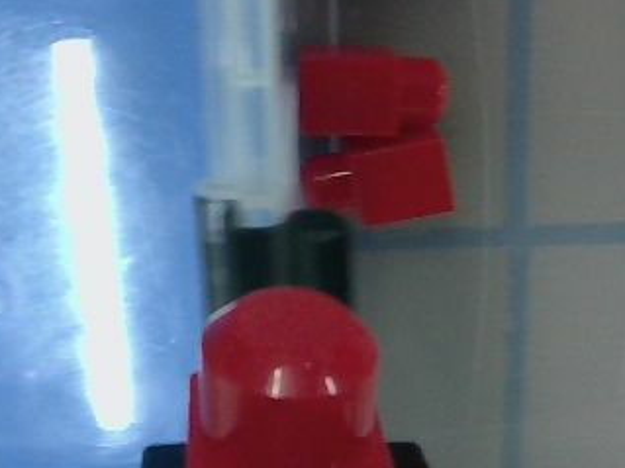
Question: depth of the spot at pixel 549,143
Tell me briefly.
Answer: Somewhere near 39.4 centimetres.

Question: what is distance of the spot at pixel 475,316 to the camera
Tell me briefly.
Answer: Roughly 42.0 centimetres from the viewpoint.

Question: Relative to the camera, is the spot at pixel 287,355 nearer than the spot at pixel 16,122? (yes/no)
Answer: yes

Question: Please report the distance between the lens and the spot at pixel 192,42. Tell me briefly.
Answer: Depth: 36.6 centimetres.

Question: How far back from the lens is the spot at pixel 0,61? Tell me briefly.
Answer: Somewhere near 36.1 centimetres.

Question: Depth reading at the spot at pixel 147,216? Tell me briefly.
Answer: Maybe 39.1 centimetres.

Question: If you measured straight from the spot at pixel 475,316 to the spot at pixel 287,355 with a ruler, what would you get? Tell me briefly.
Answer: About 28.7 centimetres apart.

